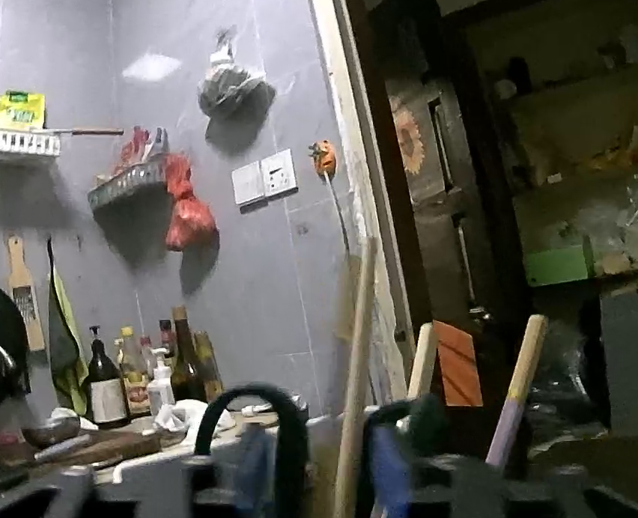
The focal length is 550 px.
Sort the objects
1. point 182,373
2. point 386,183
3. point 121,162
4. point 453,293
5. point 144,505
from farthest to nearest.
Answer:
point 453,293 > point 121,162 > point 182,373 > point 386,183 > point 144,505

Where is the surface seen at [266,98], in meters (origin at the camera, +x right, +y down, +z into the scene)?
(-0.120, -0.369, 1.235)

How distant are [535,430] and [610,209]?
910 millimetres

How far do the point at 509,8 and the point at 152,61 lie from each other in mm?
1516

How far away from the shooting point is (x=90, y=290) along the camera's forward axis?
141.7 centimetres

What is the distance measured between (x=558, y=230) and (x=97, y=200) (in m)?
1.690

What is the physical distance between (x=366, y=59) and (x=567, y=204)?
4.144 feet

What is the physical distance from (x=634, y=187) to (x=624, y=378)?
108.2 centimetres

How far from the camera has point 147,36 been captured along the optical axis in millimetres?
1499

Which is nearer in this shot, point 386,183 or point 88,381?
point 386,183

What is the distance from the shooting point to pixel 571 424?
167.4 cm

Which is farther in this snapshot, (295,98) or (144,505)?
(295,98)

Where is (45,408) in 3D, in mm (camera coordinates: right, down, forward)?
(-685, 362, 1231)

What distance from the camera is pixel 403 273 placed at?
3.634 ft

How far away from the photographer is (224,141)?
1311 mm

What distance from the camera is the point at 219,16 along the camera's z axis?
4.340 ft

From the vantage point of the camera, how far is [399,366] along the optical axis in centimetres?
106.2

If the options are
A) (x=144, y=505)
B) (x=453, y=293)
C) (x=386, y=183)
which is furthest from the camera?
(x=453, y=293)

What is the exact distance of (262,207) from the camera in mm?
1240

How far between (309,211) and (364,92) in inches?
11.02

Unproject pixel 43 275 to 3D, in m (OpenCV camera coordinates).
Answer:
(-0.711, 0.034, 1.314)

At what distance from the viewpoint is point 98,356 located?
52.94 inches

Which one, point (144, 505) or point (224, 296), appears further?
point (224, 296)
